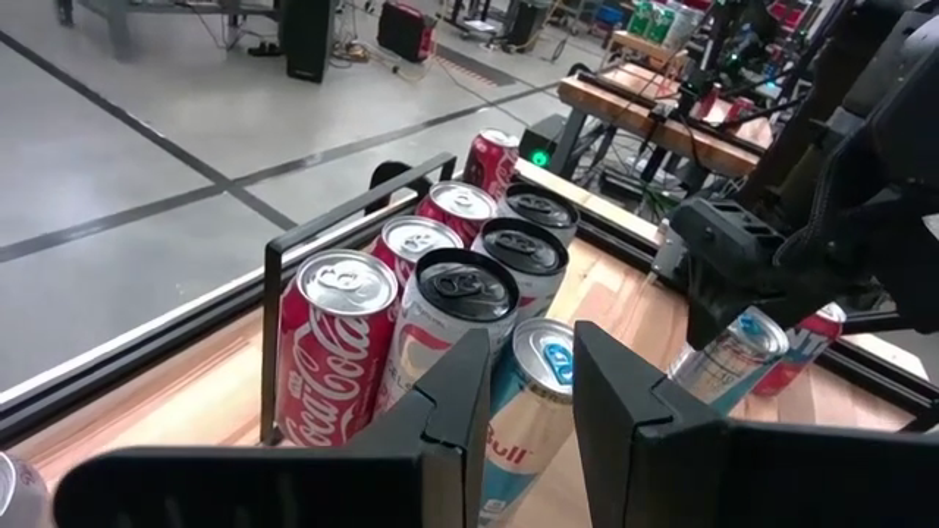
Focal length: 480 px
In this wrist-cam shot, is the black lid near x=467, y=285 on the left or the right side of the fingers? -> Left.
Depth to the black lid near x=467, y=285, please. Roughly is fine. -> 23 centimetres.
